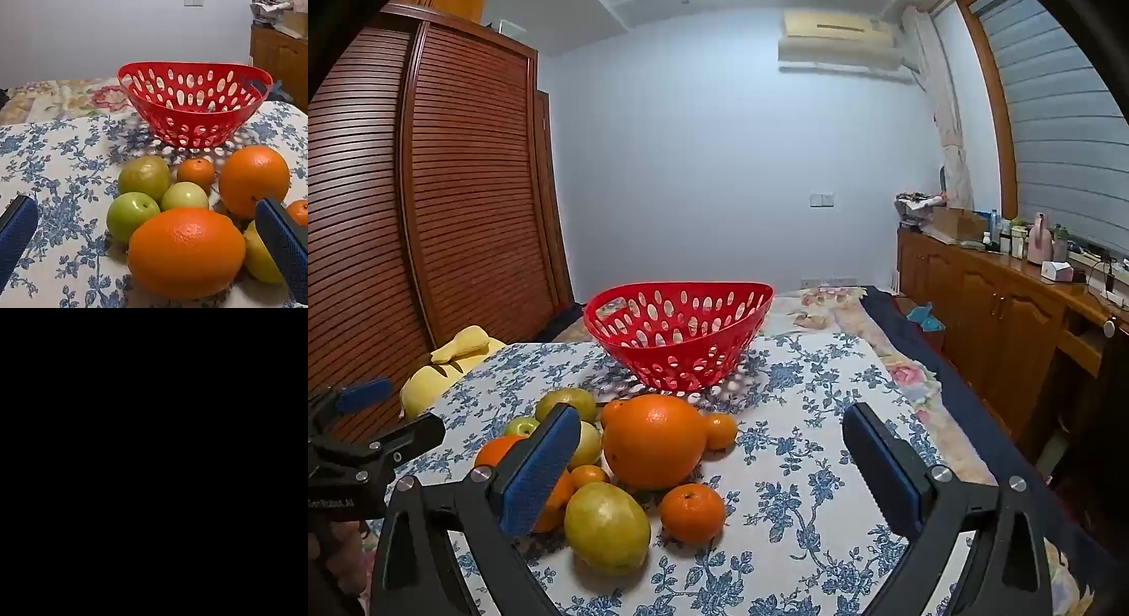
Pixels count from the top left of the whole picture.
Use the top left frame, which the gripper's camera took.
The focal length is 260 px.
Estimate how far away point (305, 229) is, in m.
0.077
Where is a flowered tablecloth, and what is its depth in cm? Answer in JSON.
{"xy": [64, 300], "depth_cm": 18.1}
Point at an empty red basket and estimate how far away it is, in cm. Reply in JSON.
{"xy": [192, 100], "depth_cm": 49.8}
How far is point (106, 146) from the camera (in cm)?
40.2
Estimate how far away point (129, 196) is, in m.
0.234
